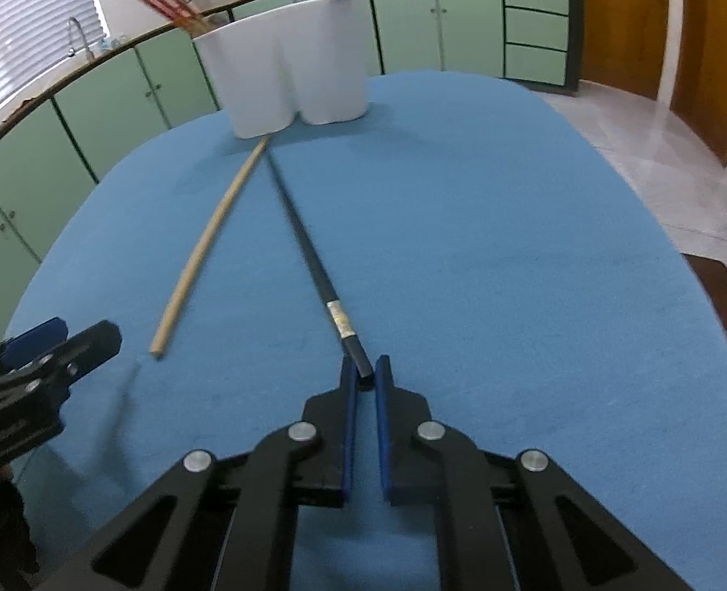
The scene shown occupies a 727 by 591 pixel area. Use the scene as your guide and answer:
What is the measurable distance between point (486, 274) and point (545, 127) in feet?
0.63

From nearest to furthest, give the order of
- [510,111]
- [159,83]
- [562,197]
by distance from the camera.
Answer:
[562,197] < [510,111] < [159,83]

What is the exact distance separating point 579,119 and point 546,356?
1752 millimetres

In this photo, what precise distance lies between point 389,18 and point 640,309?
199.1 cm

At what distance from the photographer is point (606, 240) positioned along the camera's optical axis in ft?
0.50

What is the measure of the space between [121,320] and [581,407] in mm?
251

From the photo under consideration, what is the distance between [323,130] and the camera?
0.908ft

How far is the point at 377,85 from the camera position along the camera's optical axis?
33.8 centimetres

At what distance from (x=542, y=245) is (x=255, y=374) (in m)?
0.16

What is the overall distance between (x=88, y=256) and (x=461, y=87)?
424 mm

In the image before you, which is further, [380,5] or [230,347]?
[380,5]

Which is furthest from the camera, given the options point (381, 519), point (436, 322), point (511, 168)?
point (511, 168)

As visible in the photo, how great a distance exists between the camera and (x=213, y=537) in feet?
0.17

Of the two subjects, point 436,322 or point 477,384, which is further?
point 436,322

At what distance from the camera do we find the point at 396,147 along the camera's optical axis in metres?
0.24

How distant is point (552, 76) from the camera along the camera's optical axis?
1379mm

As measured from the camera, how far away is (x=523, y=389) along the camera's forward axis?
4.59 inches

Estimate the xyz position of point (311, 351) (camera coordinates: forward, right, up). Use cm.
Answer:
(14.3, -2.3, -2.4)

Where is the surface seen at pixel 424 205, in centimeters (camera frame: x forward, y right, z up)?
(19.1, 3.6, 5.3)

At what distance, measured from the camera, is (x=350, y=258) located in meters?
0.17

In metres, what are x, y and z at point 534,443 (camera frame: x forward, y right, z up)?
(0.103, 0.062, -0.055)

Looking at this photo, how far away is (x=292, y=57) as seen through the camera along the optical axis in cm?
23.2
